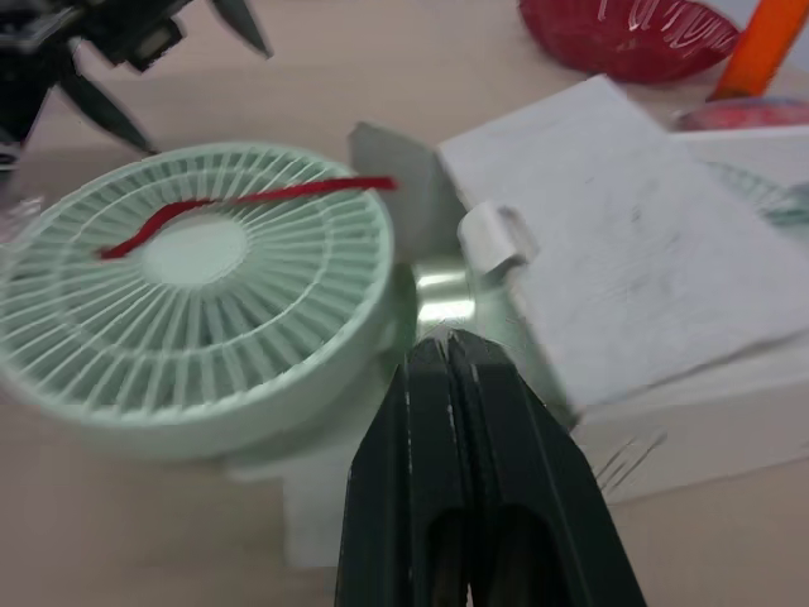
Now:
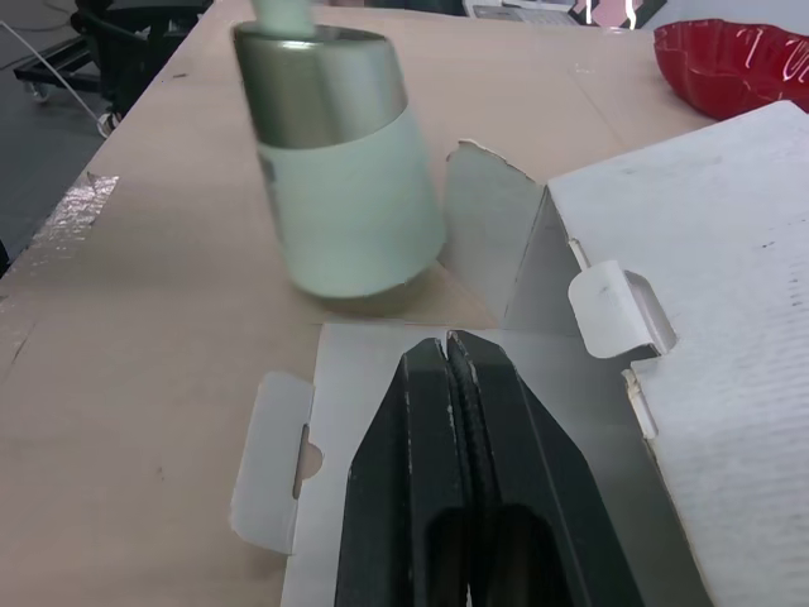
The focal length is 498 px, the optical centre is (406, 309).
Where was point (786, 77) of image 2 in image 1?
[633, 26]
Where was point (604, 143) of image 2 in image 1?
[487, 103]
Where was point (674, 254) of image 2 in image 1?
[534, 190]
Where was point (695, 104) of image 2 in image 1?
[560, 59]
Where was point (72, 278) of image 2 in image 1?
hidden
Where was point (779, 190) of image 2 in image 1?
[602, 131]
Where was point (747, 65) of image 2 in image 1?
[600, 18]
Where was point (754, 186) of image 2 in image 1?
[585, 131]
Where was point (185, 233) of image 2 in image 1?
hidden
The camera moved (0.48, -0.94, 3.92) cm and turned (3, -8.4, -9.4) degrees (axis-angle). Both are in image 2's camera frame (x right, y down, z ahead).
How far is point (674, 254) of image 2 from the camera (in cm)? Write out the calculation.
In image 1: (534, 190)
Lens distortion: small
Corrected for the turn = (534, 190) rotated by (-3, 8.4, 9.4) degrees = (630, 241)
Shift in x = 630 − 674 = -44 px
Pixels from centre = 630 − 406 = 224 px
Depth = (focal length × move right − pixels from centre × move ahead) ÷ shift = (498 × 0.48 − 224 × 3.92) ÷ (-44) = (239.04 − 878.08) ÷ (-44) = -639.04 ÷ (-44) = 14.5 cm
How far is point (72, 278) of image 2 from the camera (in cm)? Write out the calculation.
In image 1: hidden, so can't triangulate
Depth ≈ 23.7 cm
